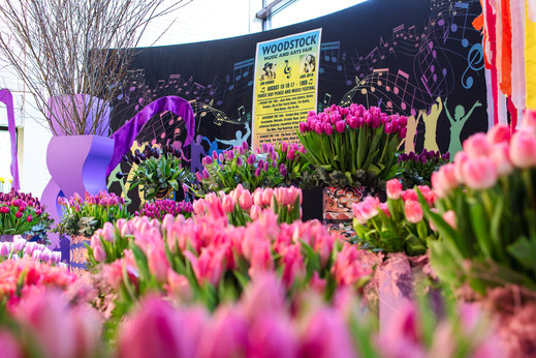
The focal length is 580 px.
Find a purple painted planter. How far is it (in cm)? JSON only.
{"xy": [76, 158], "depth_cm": 374.9}
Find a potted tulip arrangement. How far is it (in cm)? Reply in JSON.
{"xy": [351, 153], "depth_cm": 304.1}
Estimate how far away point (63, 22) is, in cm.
379.9
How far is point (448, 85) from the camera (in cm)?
502.8
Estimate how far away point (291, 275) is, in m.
1.905
